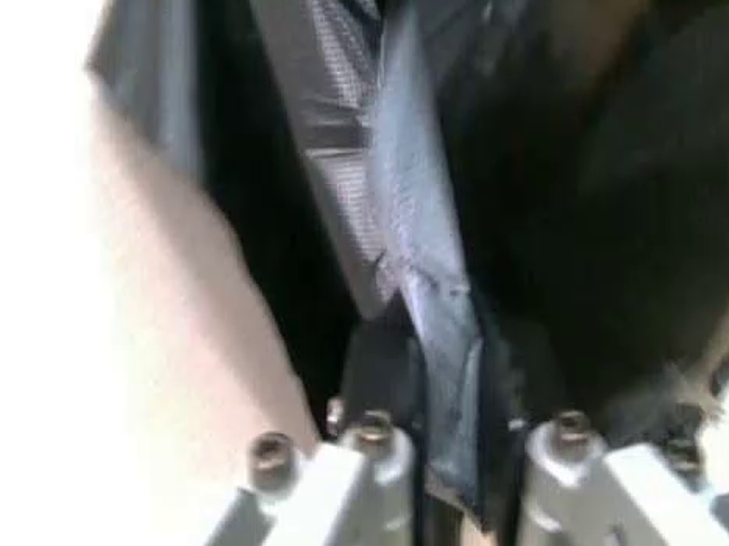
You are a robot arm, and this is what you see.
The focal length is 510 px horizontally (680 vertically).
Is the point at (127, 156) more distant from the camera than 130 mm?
yes
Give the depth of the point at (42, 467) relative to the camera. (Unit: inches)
roughly 6.8 in
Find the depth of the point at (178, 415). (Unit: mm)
roughly 204 mm
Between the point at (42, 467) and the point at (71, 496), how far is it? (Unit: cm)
roughly 1.2 cm
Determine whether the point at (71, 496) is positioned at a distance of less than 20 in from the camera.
yes
